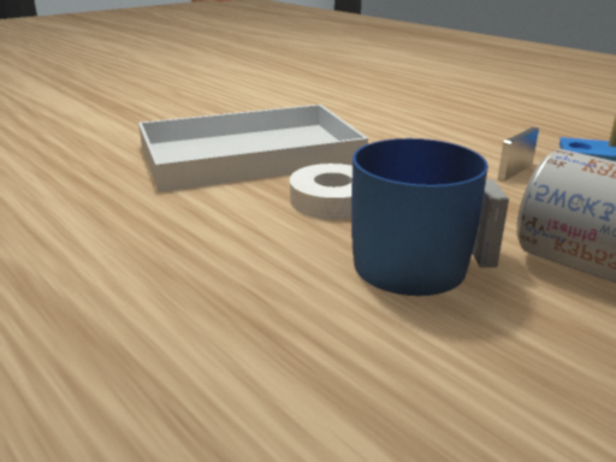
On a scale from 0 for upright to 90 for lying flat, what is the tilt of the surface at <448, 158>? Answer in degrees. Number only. 0
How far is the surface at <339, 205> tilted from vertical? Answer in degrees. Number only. 0
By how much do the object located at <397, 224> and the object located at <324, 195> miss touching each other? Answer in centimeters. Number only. 1.8
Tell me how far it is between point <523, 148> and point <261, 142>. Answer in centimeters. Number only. 25.7
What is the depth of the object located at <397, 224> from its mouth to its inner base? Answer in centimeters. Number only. 6.9
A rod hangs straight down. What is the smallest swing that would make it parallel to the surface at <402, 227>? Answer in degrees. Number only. 1
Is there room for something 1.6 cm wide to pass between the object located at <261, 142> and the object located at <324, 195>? Yes.
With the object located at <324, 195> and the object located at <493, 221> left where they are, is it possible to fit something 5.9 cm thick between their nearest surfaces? Yes.
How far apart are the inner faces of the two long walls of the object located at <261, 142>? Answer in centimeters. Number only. 11.7
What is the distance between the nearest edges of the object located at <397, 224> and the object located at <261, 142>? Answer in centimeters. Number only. 11.3
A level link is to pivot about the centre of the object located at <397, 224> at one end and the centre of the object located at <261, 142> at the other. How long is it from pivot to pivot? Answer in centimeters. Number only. 24.8
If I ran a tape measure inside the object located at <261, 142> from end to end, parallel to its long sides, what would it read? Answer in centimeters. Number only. 19.2
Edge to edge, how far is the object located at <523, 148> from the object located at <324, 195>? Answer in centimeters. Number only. 12.1
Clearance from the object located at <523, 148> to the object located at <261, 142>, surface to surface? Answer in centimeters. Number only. 12.1
